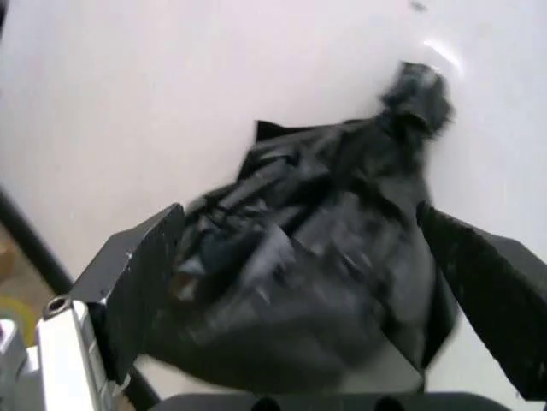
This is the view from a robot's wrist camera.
lens-to-point 485,123 distance (inches): 12.4
camera depth of point 376,110 (inches): 13.8
point 79,218 depth estimate (inches): 21.5
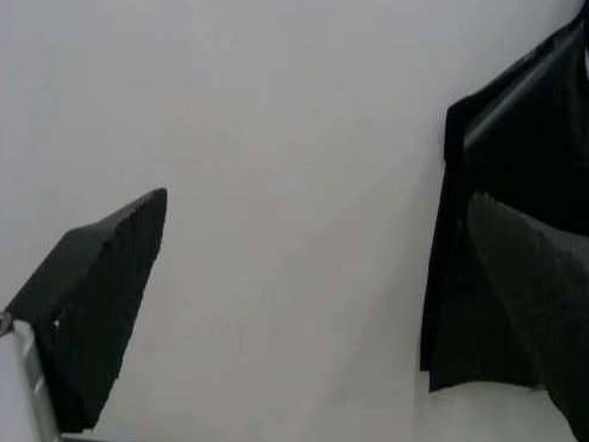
lens-to-point 46,228 distance (inches): 19.7
camera depth of point 171,157 (inches): 18.7
the garbage bag at pixel 570,155 depth estimate (inches): 17.2
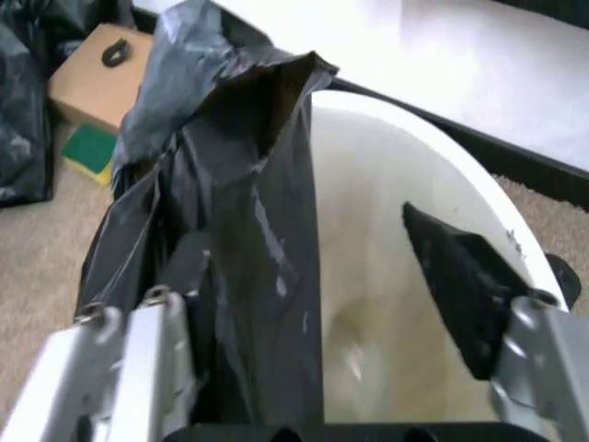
lens-to-point 439,187 distance (inches): 8.3
camera depth of point 399,141 (inches): 8.6
point 398,90 depth estimate (inches): 20.2
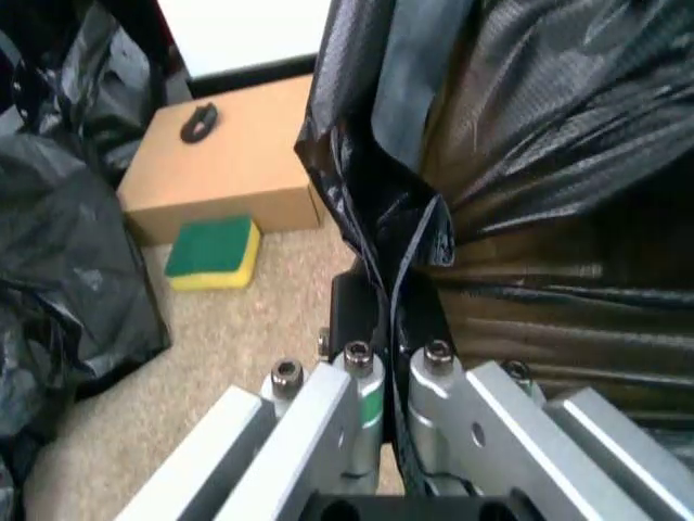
lens-to-green-yellow sponge at pixel 214,250 distance (inches): 17.0
camera depth of point 29,262 (inches): 14.9
point 56,80 depth estimate (inches): 19.9
